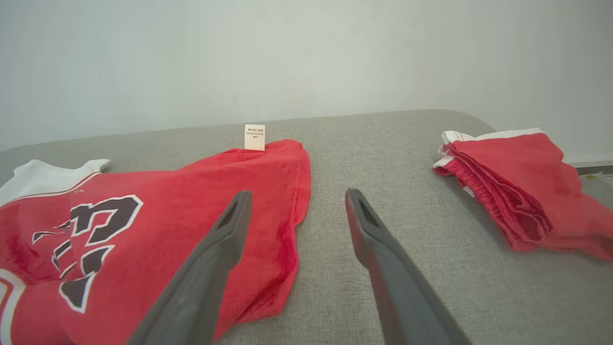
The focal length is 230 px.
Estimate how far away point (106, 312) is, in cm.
12.4
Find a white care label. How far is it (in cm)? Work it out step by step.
Pixel: (254, 130)
Edge pixels: (254, 149), (255, 124)
Size in pixels = sqrt((255 - 254)^2 + (149 - 124)^2) = 25 px
True size ≈ 3.0 cm
Distance = focal length * true size / size in pixels = 230 * 3.0 / 25 = 27.6 cm
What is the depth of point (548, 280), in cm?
18.2
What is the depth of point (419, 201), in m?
0.247
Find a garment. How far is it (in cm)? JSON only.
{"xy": [98, 240], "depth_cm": 14.5}
